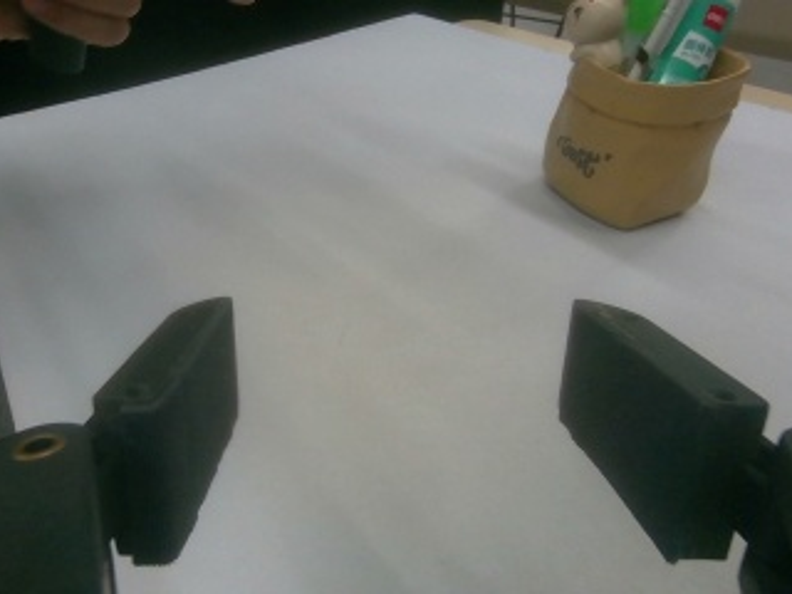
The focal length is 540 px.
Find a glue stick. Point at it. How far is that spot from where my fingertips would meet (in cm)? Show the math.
Where the fingertips would meet: pixel (393, 328), depth ≈ 11.2 cm
Glue stick: pixel (684, 63), depth ≈ 24.8 cm
Forward = object depth - fingertip depth = 24.8 - 11.2 = 13.6 cm
Right of the fingertips ≈ 14.6 cm
Down from the fingertips ≈ -11.5 cm
Total distance = sqrt(forward^2 + right^2 + down^2) = sqrt(13.6^2 + 14.6^2 + (-11.5)^2) = 23.0 cm
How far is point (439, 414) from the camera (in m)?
0.203
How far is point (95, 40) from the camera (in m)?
0.243
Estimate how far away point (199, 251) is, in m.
0.294
